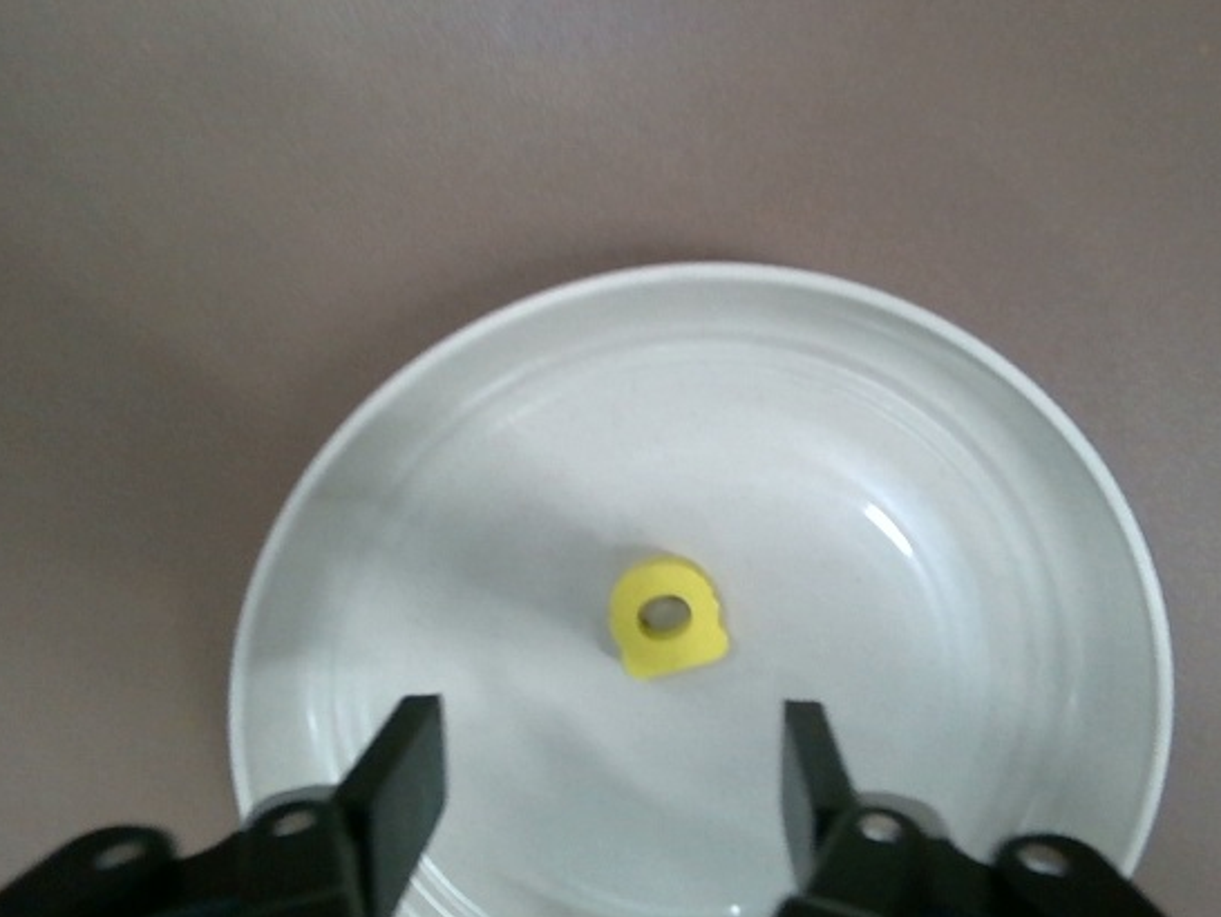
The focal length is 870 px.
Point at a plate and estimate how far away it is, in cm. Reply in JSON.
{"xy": [920, 546], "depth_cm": 19.8}
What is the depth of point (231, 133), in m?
0.183
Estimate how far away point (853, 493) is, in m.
0.196
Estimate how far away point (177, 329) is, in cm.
18.9
